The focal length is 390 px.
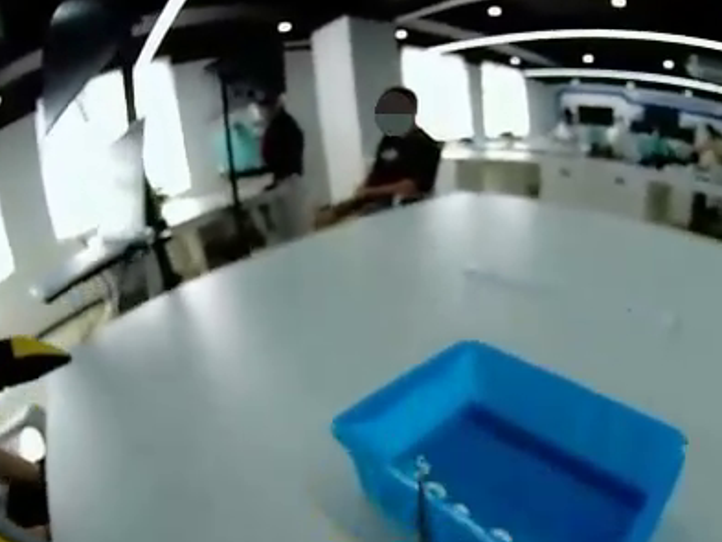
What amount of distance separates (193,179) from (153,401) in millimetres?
4047

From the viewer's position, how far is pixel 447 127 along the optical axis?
499.9cm

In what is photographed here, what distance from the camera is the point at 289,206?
99.30 inches

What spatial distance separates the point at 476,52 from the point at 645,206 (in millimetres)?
3986

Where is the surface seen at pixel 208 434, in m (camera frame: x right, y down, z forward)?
(-0.135, 0.130, 0.295)

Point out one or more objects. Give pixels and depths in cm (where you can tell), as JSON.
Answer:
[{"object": "blue container", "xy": [568, 447], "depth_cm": 20.3}, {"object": "white counter", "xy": [239, 392], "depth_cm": 34.8}, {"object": "tweezers", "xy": [421, 528]}]

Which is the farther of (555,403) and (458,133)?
(458,133)

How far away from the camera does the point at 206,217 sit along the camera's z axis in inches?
79.30

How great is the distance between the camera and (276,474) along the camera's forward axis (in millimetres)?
242

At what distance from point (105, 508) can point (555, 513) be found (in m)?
0.333

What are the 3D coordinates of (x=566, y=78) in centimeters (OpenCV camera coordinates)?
(271.2, -297.1, 458.1)

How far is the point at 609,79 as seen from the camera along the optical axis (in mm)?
4120

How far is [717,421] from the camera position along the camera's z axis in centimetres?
19.5

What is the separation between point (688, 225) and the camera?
3.038m

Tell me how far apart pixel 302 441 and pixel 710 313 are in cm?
49.7

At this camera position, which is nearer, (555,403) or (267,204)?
(555,403)

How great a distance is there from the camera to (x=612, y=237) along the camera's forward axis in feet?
2.100

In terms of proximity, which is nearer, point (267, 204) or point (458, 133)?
point (267, 204)
